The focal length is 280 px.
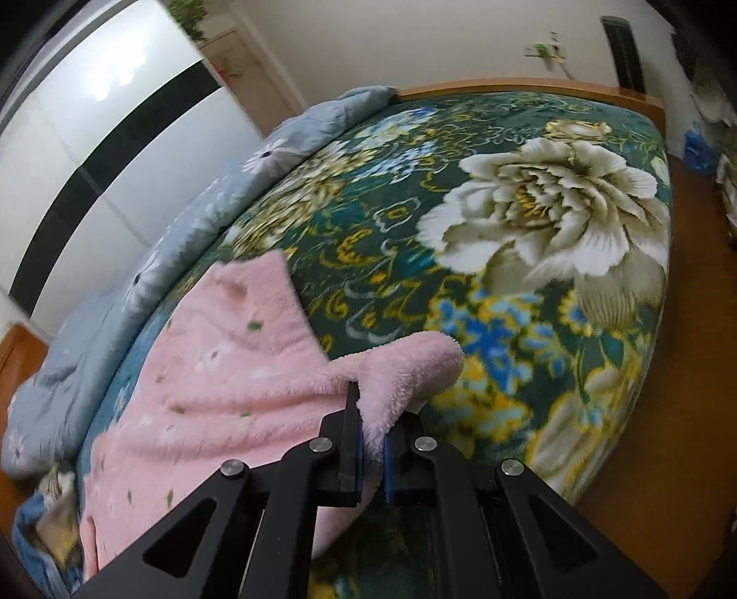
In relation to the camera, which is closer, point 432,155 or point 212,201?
point 432,155

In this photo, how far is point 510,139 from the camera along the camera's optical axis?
0.27 metres

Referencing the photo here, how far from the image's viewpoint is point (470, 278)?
0.623 feet

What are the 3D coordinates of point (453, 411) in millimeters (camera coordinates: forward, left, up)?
(146, -48, -52)

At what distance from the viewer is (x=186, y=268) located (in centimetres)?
55.8

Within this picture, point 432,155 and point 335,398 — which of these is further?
point 432,155

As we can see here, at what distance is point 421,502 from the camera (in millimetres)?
64

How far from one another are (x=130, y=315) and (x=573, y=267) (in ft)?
2.65

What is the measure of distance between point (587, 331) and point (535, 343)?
0.04 meters

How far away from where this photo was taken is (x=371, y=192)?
330mm

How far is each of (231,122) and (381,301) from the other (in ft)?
6.36

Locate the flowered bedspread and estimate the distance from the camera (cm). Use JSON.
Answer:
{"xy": [530, 221], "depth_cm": 19.3}

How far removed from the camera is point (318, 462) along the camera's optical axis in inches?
2.72

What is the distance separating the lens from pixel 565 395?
0.402 feet

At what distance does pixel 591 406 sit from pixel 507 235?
0.14 m

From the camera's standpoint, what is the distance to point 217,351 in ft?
0.77

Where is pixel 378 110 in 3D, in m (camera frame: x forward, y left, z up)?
(0.622, -0.030, 0.565)

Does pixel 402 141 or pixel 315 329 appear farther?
pixel 402 141
